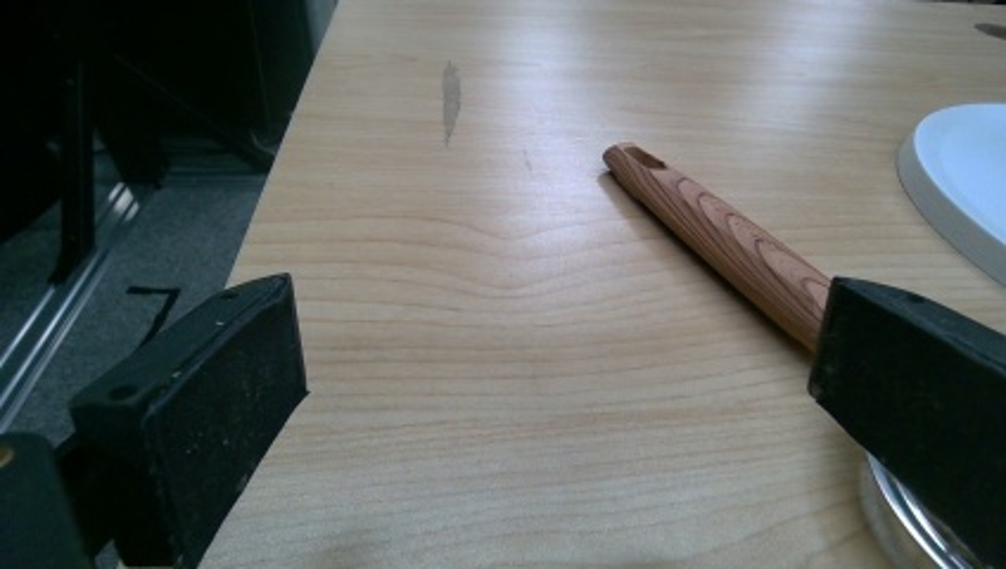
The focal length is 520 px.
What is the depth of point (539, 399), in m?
0.14
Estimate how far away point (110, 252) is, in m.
1.04
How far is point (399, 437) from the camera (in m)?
0.13
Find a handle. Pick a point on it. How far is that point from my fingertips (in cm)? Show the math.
Where the fingertips would meet: at (549, 293), depth ≈ 11.2 cm
Handle: at (767, 271), depth ≈ 15.9 cm
Forward = object depth - fingertip depth = 15.9 - 11.2 = 4.7 cm
Right of the fingertips ≈ 7.2 cm
Down from the fingertips ≈ -0.6 cm
Distance = √(forward² + right² + down²) = √(4.7² + 7.2² + (-0.6)²) = 8.6 cm
